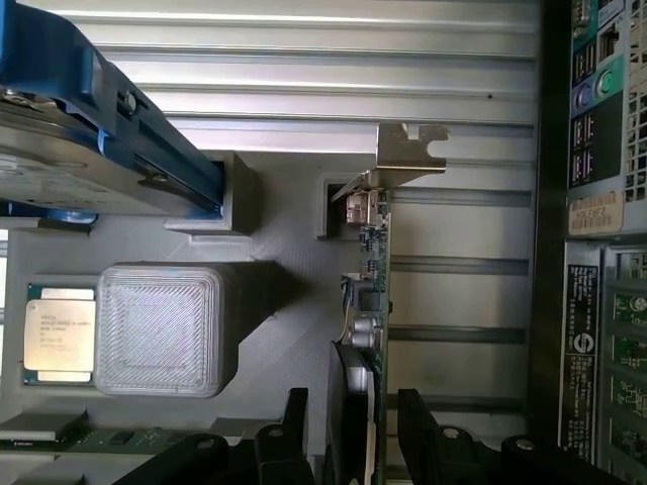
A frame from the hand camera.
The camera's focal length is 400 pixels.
- Is the camera more than 9cm away from the grey holder at pixel [274, 303]?
- yes
- Need depth of the spot at [382, 222] from the camera. Answer in cm.
- 14.7cm
- Tell me the distance from the viewpoint to the spot at [133, 18]. Answer in cm.
- 23.8cm
- Camera distance of the spot at [192, 387]? Answer in cm.
- 8.3cm
